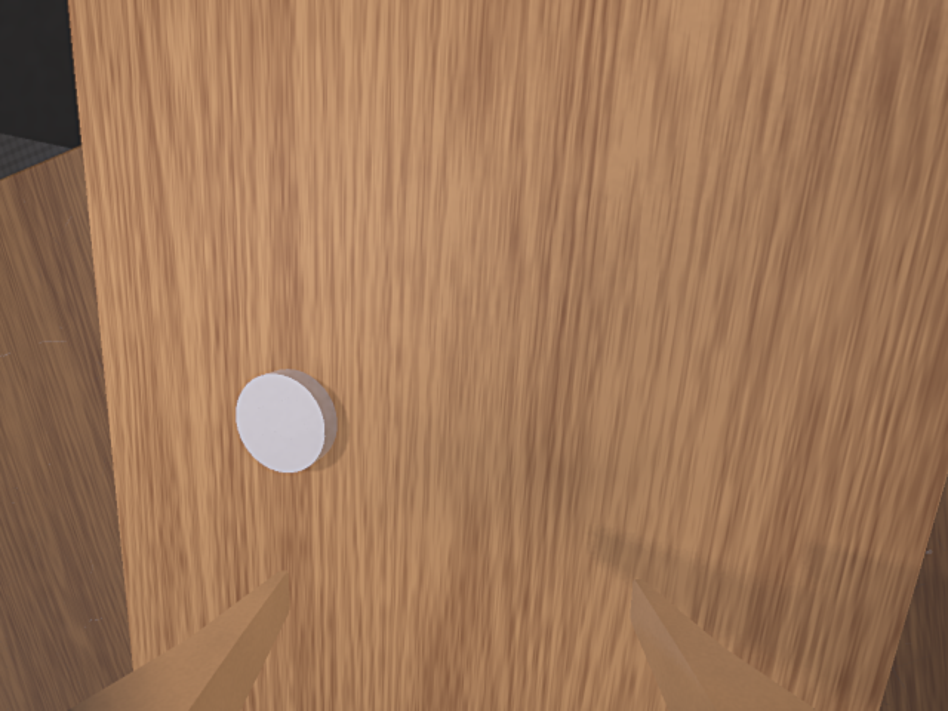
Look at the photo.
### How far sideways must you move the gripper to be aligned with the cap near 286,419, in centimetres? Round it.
left by 9

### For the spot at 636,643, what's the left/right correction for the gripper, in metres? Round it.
right by 0.08

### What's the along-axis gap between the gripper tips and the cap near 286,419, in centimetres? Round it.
11

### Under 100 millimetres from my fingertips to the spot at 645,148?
no

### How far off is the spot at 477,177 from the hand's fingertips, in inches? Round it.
6

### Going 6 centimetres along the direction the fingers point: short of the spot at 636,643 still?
yes

